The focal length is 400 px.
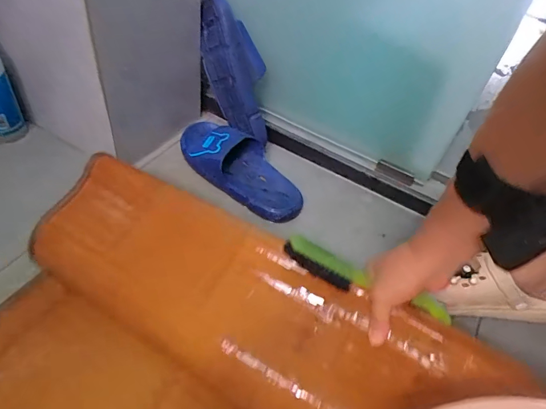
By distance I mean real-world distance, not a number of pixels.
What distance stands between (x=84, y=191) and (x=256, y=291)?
0.864 ft

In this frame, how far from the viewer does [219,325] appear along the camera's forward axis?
45.0cm

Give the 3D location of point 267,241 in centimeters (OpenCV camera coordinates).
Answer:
(-0.6, 4.4, 47.3)

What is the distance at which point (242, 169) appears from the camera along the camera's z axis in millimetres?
715

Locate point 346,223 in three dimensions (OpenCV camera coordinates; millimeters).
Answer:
(128, 32, 689)

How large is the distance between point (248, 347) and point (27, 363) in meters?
0.276

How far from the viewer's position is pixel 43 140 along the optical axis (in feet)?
2.374

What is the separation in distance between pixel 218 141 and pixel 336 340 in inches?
16.66

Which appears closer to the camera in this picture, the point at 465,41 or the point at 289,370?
the point at 289,370

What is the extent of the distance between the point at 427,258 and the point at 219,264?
22.8 centimetres

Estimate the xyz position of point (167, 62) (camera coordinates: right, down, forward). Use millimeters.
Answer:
(-210, -283, 788)

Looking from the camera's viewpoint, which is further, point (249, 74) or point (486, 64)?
point (249, 74)

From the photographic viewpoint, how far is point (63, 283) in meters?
0.512

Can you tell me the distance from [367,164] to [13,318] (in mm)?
602

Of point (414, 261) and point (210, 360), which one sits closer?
point (414, 261)

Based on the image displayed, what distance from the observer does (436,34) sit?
1.548 ft

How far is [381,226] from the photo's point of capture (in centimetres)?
68.8

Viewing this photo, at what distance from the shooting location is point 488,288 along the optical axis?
0.562m

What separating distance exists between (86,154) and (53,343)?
14.41 inches

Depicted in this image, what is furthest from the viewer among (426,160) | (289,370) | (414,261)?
(426,160)

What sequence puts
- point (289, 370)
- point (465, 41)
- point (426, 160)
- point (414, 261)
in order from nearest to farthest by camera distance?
1. point (414, 261)
2. point (289, 370)
3. point (465, 41)
4. point (426, 160)

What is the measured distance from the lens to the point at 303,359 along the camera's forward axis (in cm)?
43.0

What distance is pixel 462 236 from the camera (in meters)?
0.363
